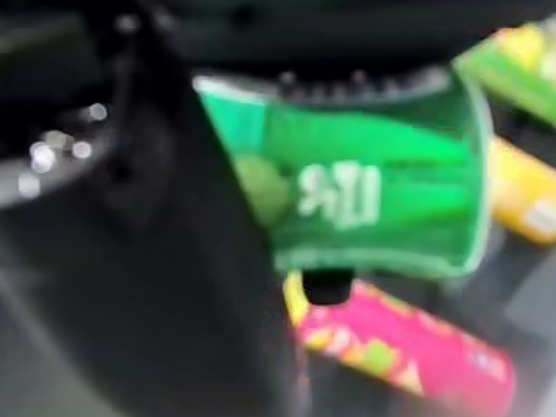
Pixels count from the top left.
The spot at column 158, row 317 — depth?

0.064 m

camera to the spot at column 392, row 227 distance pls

0.083 m

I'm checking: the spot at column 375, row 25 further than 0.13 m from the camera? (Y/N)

N

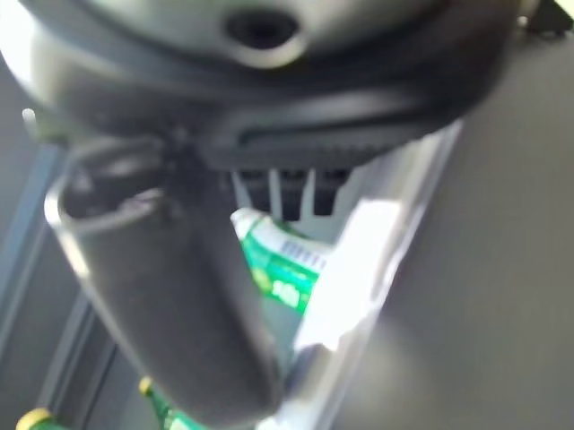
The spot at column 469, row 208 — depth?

0.111 m

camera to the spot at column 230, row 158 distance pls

0.061 m

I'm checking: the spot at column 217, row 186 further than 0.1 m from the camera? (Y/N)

N

